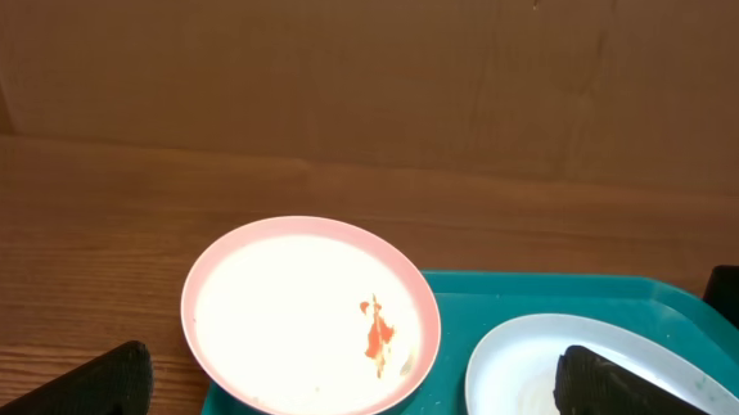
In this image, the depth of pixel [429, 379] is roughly 28.7 centimeters.
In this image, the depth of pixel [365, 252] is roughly 35.9 centimeters.
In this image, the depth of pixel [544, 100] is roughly 58.9 centimeters.
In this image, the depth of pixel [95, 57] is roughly 54.0 centimeters.
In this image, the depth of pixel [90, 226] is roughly 40.5 centimeters.
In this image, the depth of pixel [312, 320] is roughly 31.2 centimeters.
